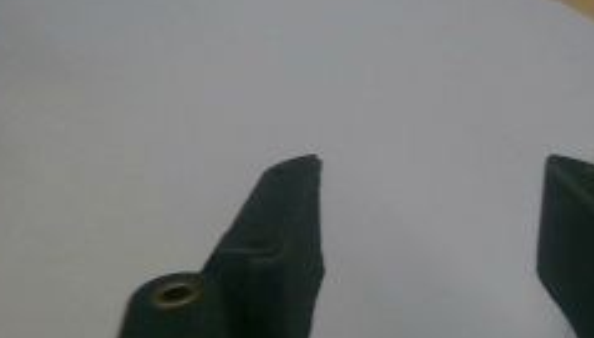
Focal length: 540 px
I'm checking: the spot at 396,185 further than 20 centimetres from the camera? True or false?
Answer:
true
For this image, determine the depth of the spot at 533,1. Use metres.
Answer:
about 0.413 metres
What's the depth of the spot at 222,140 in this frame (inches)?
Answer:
about 12.6 inches
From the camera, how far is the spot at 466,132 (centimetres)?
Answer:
about 31.9 centimetres
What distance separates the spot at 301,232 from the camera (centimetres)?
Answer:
about 8.1 centimetres
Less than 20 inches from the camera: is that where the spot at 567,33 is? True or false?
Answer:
true
